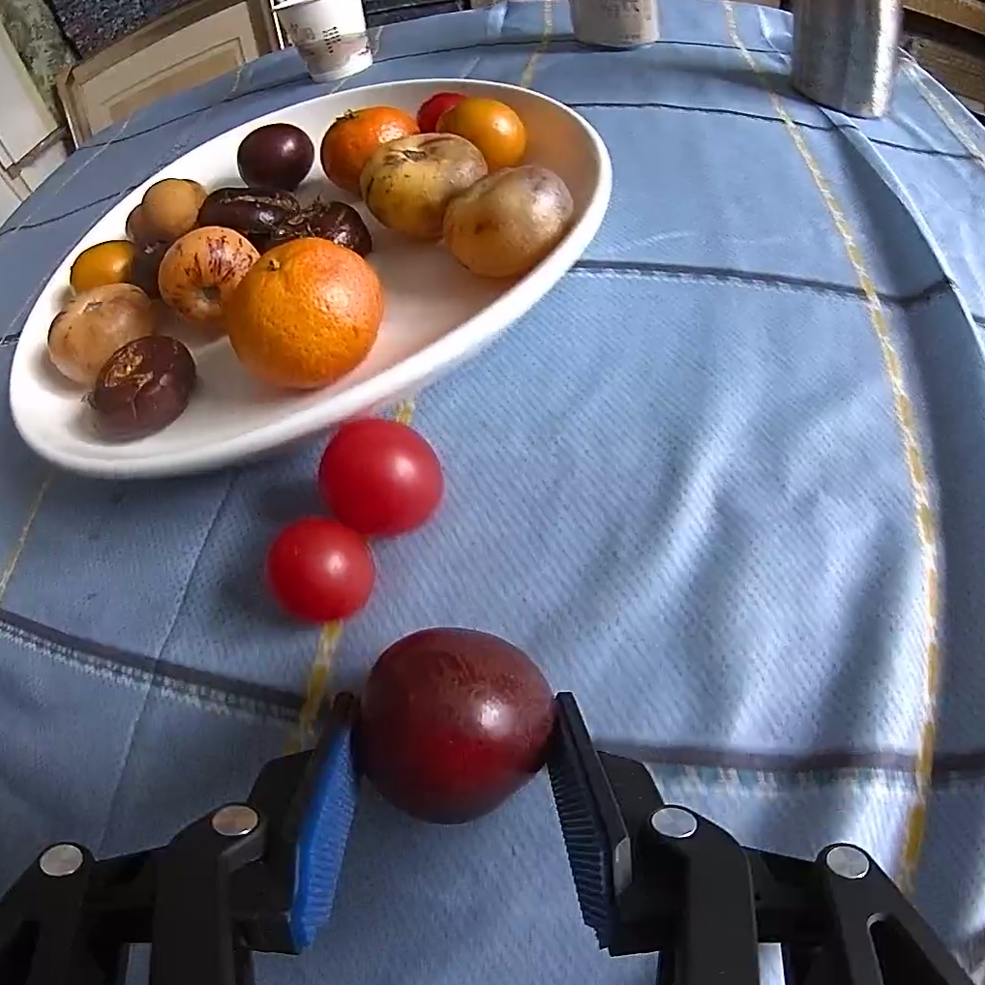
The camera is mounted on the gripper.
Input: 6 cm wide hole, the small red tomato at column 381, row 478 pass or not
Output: Yes.
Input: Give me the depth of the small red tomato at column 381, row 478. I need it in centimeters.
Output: Roughly 13.8 cm from the viewpoint.
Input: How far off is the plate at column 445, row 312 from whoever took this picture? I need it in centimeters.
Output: 18.1 cm or so.
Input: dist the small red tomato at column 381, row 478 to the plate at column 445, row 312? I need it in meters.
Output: approx 0.076 m
